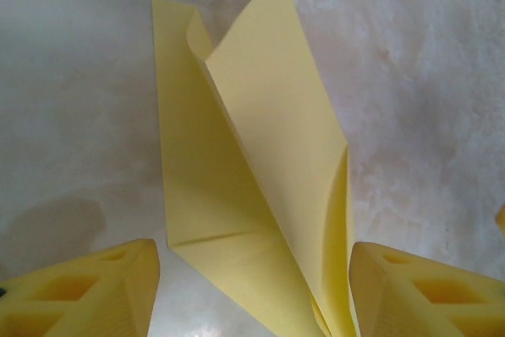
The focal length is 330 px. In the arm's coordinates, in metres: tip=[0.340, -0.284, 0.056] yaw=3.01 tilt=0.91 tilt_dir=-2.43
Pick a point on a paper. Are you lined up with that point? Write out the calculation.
Paper: pixel (232, 207)
Going straight down, the gripper lands at: (185, 243)
Error right in the image ≈ 0.021 m
Error up in the image ≈ 0.012 m
Image right, in the arm's axes = (cos(yaw), sin(yaw)) = (cos(3.01), sin(3.01)) = (-0.991, 0.131)
Image up, in the arm's axes = (-sin(yaw), cos(yaw)) = (-0.131, -0.991)
Move = error right * image right + error up * image up = 0.021 * (-0.991, 0.131) + 0.012 * (-0.131, -0.991) = (-0.022, -0.009) m
Goal = tip + move = (0.340, -0.284) + (-0.022, -0.009) = (0.318, -0.293) m
Distance to move = sqrt((-0.022)^2 + (-0.009)^2) = 0.024 m
Lined up (within 0.02 m)? 0.024 >= 0.02, so no
